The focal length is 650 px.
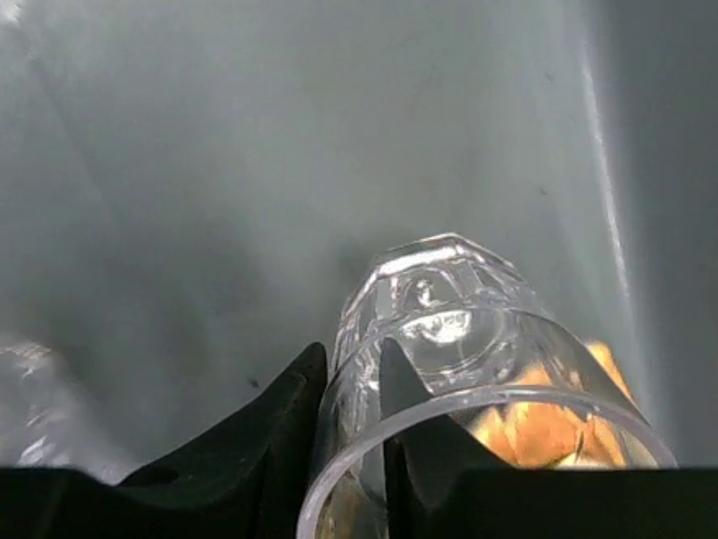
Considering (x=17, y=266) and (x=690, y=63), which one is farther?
(x=690, y=63)

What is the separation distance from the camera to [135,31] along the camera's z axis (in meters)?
0.141

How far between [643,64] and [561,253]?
0.216ft

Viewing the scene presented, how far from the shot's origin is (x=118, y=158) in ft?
0.477

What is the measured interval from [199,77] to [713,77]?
0.146 m

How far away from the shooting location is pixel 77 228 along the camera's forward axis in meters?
0.144

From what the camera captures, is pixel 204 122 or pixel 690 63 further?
pixel 690 63

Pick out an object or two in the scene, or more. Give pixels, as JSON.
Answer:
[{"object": "glass", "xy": [463, 330]}]

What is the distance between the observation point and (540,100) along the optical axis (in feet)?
0.663

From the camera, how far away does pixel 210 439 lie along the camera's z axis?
9.0 cm

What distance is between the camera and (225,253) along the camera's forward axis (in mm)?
163

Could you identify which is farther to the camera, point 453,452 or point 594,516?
point 453,452

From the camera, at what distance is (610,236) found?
23.1 centimetres

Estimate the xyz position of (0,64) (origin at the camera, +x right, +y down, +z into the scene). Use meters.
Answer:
(-0.072, -0.041, 0.130)

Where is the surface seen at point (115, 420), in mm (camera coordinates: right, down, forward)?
(-59, 37, 158)

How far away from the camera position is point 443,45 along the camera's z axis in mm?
180

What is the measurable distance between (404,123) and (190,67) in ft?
0.197

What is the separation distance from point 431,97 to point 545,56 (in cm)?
4.5
